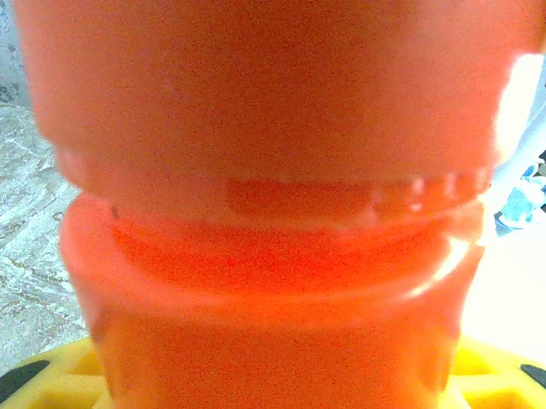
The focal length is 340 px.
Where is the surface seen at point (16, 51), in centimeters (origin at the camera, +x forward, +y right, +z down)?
(54.2, -42.6, -25.1)

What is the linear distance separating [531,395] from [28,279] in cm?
39.9

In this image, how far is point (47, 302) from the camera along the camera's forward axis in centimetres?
31.6

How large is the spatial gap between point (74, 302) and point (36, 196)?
164 mm

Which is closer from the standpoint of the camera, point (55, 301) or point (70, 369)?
point (70, 369)

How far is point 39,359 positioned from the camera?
6.3cm

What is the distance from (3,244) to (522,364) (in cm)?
43.6

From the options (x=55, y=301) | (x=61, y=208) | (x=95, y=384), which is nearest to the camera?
(x=95, y=384)

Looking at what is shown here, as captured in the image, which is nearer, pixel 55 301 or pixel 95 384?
pixel 95 384

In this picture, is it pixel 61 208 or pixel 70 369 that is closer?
pixel 70 369

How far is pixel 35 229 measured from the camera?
0.371 metres

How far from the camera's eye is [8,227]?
0.361 m

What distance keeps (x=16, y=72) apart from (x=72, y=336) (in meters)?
0.503

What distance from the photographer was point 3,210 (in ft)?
1.235

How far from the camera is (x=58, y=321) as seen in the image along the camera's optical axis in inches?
12.06

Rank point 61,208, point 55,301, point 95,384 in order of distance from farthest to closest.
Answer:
point 61,208 > point 55,301 > point 95,384

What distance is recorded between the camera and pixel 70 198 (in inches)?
16.50

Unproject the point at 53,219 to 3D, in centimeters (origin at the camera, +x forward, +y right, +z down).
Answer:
(38.9, -26.3, 1.7)

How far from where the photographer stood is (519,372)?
0.201ft

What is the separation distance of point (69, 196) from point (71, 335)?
0.192m

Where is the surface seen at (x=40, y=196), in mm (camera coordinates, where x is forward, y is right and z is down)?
(407, -291, -11)

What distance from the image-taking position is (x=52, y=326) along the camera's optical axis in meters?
0.302

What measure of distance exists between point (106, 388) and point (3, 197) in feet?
1.456
